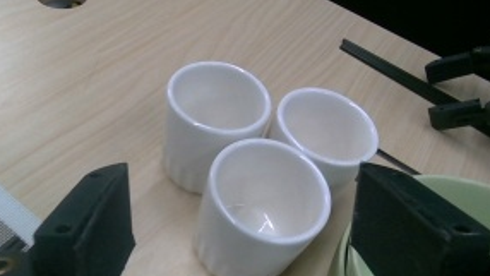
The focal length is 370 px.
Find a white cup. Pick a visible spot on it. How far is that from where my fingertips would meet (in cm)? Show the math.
Where the fingertips would meet: pixel (237, 189), depth ~ 11.4 cm
White cup: pixel (268, 198), depth ~ 22.6 cm
Forward = object depth - fingertip depth = 22.6 - 11.4 = 11.2 cm
Right of the fingertips ~ 2.8 cm
Down from the fingertips ~ 1.3 cm
Straight-line distance = sqrt(forward**2 + right**2 + down**2) = sqrt(11.2**2 + 2.8**2 + 1.3**2) = 11.6 cm
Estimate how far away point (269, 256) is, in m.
0.182
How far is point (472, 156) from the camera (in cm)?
33.4
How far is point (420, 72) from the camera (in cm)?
40.3
